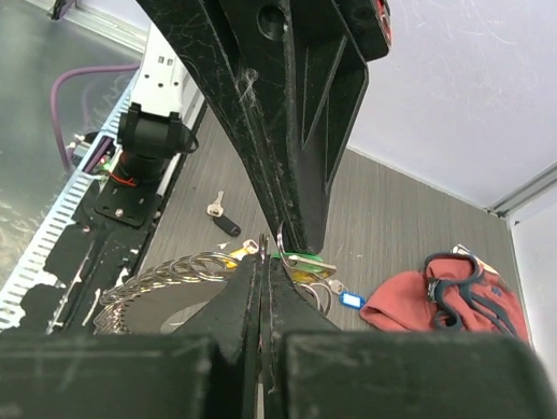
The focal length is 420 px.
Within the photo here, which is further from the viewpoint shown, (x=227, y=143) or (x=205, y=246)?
(x=227, y=143)

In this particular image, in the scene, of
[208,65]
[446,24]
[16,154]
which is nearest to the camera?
[208,65]

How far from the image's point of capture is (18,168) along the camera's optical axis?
56.7 centimetres

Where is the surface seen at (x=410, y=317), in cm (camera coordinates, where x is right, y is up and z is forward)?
(20.7, -16.9, 66.5)

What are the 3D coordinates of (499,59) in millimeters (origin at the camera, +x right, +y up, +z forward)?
(382, 259, 737)

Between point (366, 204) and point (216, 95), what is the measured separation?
0.696 metres

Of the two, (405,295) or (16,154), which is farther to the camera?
(405,295)

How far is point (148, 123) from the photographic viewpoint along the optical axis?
0.516 meters

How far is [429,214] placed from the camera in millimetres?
861

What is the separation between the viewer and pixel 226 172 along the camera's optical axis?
2.335 feet

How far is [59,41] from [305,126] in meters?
0.735

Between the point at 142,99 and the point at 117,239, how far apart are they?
196mm

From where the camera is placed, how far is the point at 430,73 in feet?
2.551

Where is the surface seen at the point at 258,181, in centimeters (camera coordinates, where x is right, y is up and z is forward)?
(-0.7, 0.9, 14.4)

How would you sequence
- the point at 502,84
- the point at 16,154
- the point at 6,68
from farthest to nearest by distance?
the point at 502,84, the point at 6,68, the point at 16,154

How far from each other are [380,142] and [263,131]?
0.825 metres

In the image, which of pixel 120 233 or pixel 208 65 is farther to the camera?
pixel 120 233

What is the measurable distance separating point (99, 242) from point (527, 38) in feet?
2.428

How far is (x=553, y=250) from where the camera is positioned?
842 millimetres

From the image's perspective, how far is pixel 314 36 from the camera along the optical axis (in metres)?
0.149

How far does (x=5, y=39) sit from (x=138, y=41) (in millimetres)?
214

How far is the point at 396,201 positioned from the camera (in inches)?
33.18

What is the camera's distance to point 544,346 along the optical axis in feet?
2.558
